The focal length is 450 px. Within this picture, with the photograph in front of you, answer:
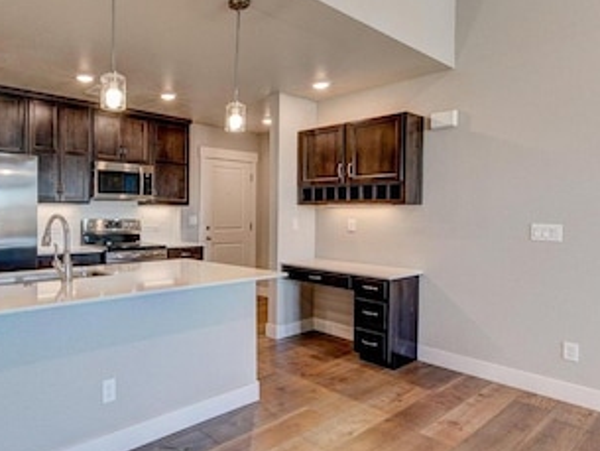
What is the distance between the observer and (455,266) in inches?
162

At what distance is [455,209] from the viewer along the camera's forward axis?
4.12 m

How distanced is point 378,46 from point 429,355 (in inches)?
101

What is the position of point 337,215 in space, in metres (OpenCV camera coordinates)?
(0.29, -0.09, 4.83)

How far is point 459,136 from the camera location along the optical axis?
410cm

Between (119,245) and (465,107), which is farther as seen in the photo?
(119,245)

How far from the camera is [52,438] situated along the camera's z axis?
191 cm

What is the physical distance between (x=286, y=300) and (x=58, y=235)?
2.59 metres

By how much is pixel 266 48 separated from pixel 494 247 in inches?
90.8

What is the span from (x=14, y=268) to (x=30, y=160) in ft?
3.41

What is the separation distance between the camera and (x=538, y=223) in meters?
3.75

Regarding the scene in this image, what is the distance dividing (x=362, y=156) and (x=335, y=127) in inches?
16.5

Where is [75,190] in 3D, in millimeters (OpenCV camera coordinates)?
(-2457, -386, 4487)

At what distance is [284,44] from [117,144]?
8.34 ft

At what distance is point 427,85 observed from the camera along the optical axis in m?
4.26

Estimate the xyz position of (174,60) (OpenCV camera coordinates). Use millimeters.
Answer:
(-1047, -1320, 3538)

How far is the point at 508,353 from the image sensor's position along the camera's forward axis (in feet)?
12.7

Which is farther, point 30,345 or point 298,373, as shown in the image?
point 298,373

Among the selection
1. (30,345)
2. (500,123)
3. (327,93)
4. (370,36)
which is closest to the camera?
(30,345)

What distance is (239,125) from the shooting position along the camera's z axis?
2.82 meters

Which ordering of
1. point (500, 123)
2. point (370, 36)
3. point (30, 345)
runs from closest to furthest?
point (30, 345)
point (370, 36)
point (500, 123)

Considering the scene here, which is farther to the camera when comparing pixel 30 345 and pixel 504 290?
pixel 504 290

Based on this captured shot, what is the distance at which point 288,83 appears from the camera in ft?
14.2
